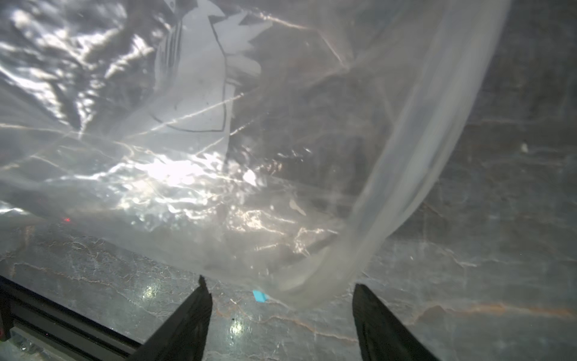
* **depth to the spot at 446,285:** 5.3 in
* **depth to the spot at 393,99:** 4.8 in
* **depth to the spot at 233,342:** 7.4 in
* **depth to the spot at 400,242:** 5.3 in
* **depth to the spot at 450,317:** 5.4 in
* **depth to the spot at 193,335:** 2.6 in
